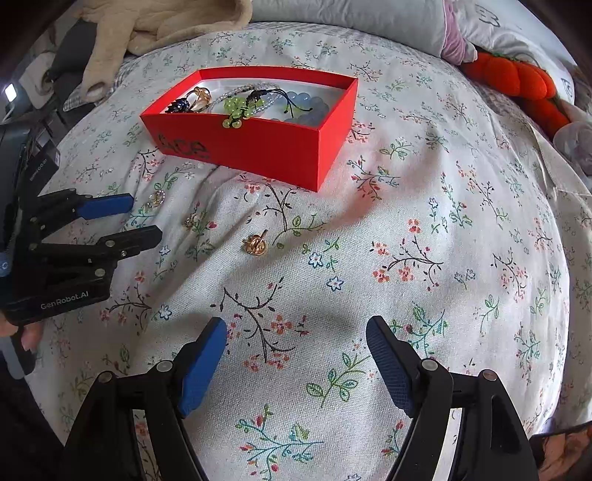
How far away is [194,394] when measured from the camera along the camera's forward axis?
67 millimetres

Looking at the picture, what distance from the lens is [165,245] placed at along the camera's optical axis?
0.505 feet

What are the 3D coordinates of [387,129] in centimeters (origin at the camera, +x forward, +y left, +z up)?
(19.3, -9.3, 13.4)

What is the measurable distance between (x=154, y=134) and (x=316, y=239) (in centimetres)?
19.0

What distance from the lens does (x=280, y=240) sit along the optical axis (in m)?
0.15

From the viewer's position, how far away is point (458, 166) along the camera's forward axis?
0.585ft

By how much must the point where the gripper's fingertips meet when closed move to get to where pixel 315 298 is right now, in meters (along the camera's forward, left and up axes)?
(0.002, -0.010, 0.014)

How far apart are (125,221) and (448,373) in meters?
0.24

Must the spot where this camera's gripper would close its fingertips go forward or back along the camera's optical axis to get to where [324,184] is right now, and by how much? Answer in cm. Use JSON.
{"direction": "forward", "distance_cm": 3.6}

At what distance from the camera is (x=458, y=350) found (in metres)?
0.12

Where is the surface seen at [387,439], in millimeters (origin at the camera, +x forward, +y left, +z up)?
(95, -53, -104)

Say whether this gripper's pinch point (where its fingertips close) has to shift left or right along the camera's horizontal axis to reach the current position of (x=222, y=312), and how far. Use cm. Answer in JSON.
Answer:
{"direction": "left", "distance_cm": 4.5}

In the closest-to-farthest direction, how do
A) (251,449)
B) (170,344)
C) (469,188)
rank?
(251,449)
(170,344)
(469,188)

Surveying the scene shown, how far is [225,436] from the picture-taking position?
3.45 inches

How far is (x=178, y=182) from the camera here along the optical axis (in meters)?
0.17

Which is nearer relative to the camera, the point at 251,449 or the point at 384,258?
the point at 251,449

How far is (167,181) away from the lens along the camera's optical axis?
174mm

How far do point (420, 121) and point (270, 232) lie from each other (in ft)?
0.75

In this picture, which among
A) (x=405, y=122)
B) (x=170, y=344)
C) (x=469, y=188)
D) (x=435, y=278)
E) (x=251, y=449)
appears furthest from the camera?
(x=405, y=122)

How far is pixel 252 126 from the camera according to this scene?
0.405 feet

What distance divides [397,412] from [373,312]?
0.07 metres

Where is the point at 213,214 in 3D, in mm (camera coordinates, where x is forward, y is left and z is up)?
(150, 58, 32)

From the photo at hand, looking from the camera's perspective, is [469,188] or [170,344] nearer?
[170,344]

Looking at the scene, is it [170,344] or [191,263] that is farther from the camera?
[191,263]

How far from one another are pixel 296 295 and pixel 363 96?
0.827 ft

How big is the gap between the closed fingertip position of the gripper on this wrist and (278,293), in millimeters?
21

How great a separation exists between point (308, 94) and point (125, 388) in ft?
0.70
